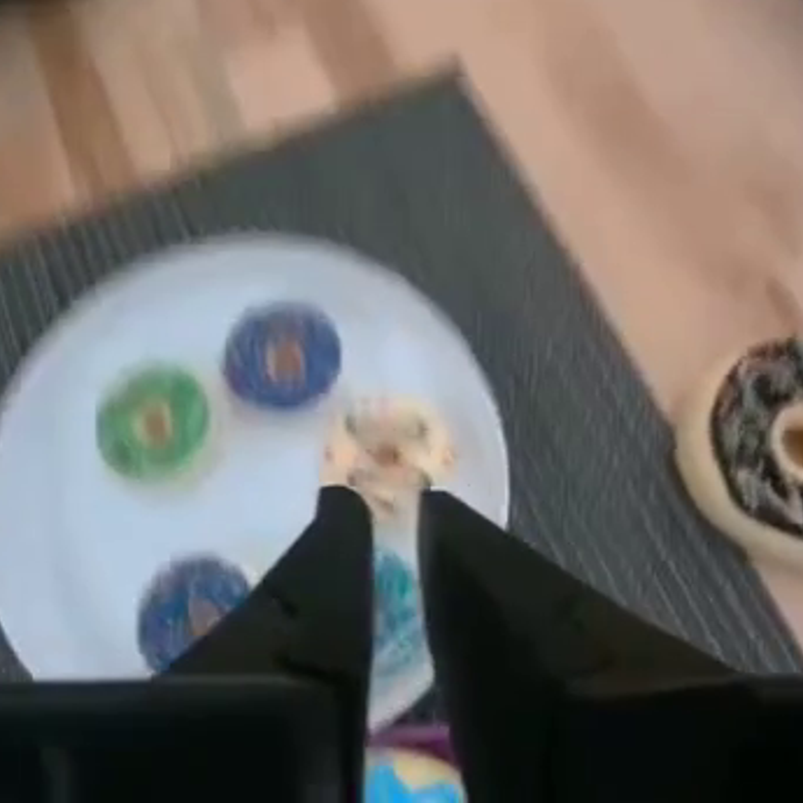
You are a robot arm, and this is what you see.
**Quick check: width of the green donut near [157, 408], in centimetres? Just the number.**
4.4

